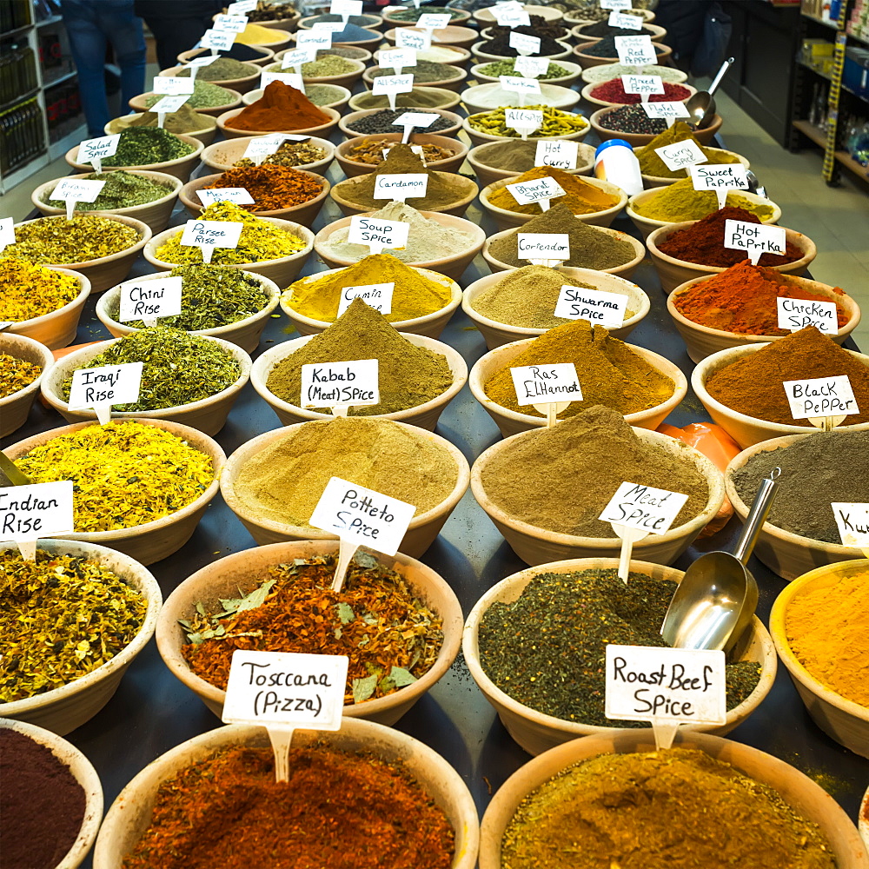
Question: Width across the metal scoop seen at [719, 589], please.
Answer: 0.08 m, roughly.

Question: Compute the real length of the terracotta bowl seen at [566, 730].
Answer: 0.29 m.

Question: Whats the length of the clay bowl of spice seen at [572, 704]
Answer: Maybe 0.29 m.

Question: Find the depth of the metal scoop seen at [719, 589].
Answer: The camera is 1.42 m from the metal scoop seen at [719, 589].

